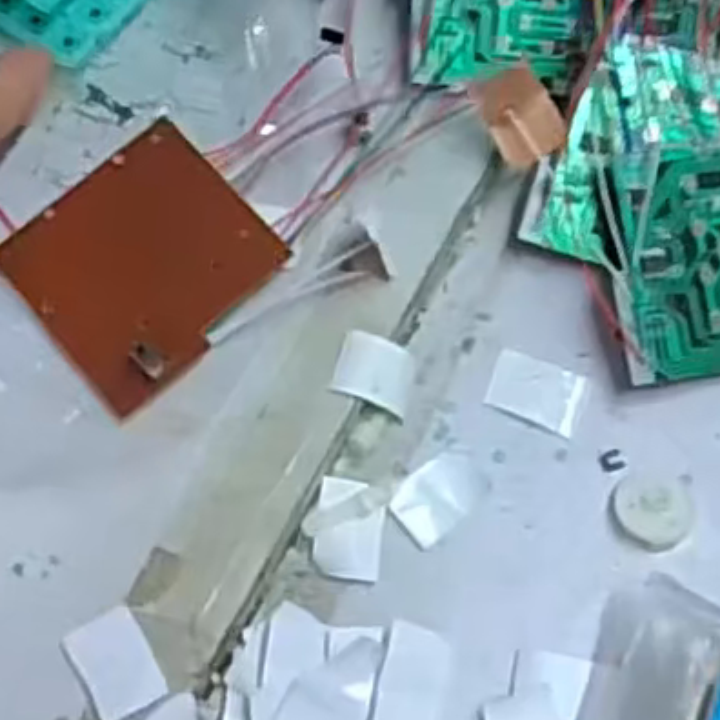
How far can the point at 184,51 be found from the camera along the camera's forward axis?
0.406 meters

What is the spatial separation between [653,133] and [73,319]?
18.9 cm

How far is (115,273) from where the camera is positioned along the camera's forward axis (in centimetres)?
36.3

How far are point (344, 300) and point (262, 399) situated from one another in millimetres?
41

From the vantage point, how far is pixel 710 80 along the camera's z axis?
1.236 ft

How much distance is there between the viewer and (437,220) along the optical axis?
1.245ft

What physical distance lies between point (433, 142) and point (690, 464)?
131 mm

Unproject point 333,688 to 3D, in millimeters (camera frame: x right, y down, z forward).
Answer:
(-7, 92, 324)

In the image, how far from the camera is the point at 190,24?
40.9 cm

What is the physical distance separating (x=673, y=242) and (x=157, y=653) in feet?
0.644

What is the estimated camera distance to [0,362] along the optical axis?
0.356 meters

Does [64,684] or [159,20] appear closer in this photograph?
[64,684]

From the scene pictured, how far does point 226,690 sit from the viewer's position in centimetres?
32.7

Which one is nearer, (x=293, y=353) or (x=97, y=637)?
(x=97, y=637)

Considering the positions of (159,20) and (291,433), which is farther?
(159,20)

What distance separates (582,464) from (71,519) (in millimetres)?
154

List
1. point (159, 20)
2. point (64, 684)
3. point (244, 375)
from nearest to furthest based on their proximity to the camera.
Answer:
point (64, 684) → point (244, 375) → point (159, 20)

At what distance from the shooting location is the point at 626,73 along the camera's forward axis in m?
0.374

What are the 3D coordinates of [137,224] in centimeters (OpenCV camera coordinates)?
(-7.0, -4.3, 36.8)

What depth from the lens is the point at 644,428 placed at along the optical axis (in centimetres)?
36.0

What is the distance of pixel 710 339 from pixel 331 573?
135mm

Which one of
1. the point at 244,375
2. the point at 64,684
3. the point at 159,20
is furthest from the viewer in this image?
the point at 159,20

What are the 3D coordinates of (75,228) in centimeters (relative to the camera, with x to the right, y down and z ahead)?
(-9.0, -4.2, 37.0)
